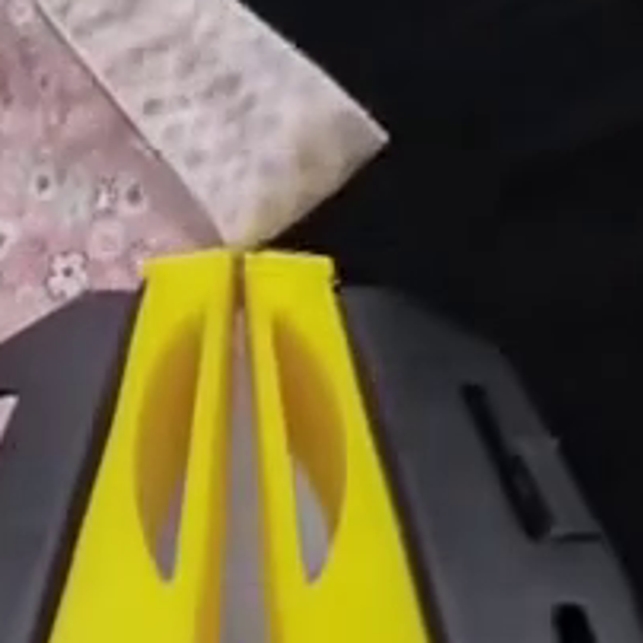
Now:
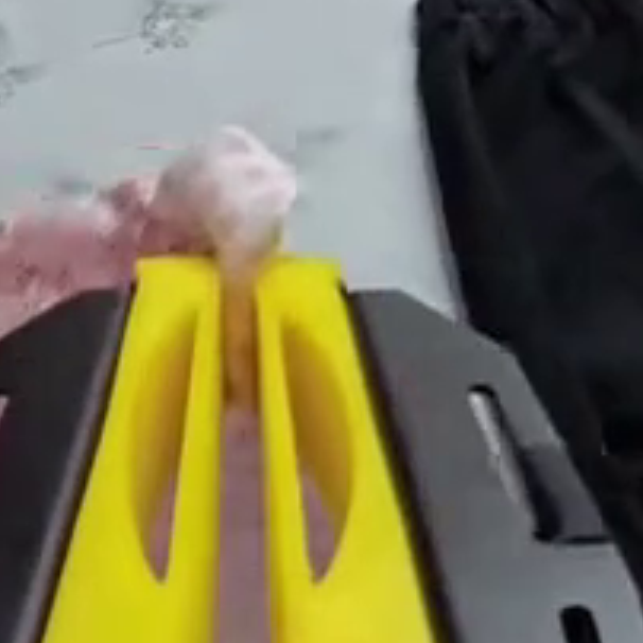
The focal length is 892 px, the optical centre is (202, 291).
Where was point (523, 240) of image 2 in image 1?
out of view
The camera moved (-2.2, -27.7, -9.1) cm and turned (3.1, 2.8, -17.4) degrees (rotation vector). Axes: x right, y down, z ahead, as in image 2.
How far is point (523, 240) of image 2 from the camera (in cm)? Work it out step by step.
Same point in image 1: out of view, so can't triangulate
Estimated depth ~ 44.3 cm
